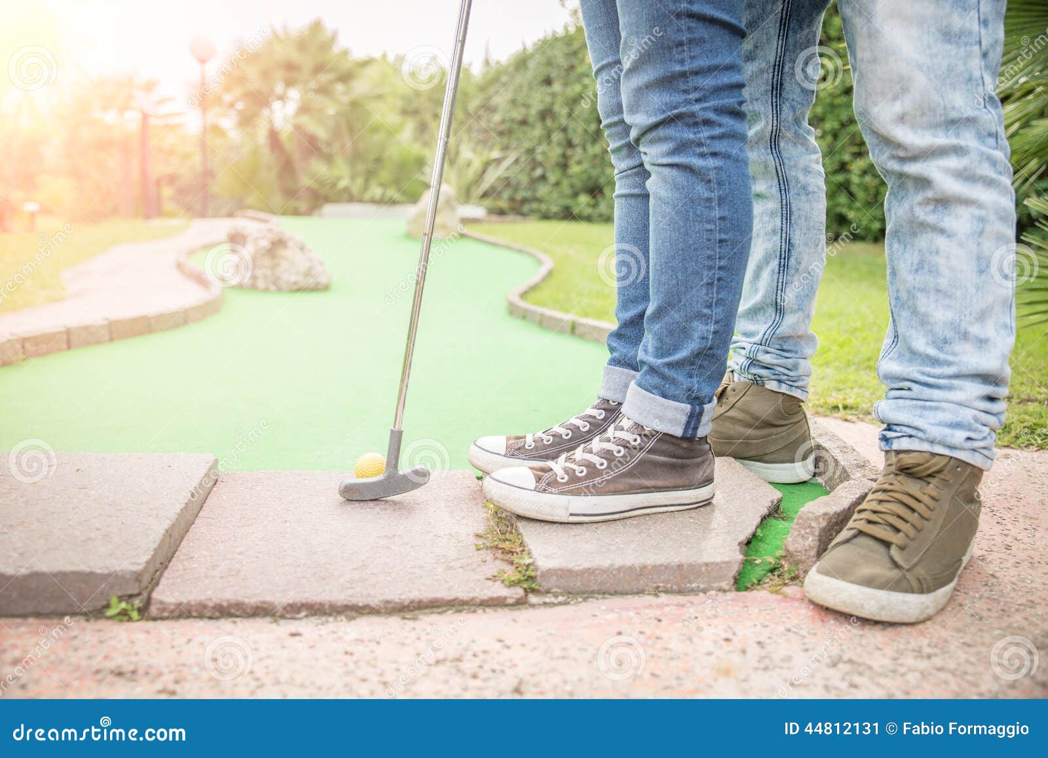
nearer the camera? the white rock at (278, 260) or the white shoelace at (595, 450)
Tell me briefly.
the white shoelace
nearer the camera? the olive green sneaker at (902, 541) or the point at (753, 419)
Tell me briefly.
the olive green sneaker at (902, 541)
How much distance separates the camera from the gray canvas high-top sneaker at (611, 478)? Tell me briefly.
About 130 centimetres.
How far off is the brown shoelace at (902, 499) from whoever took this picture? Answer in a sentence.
The depth is 116 centimetres.
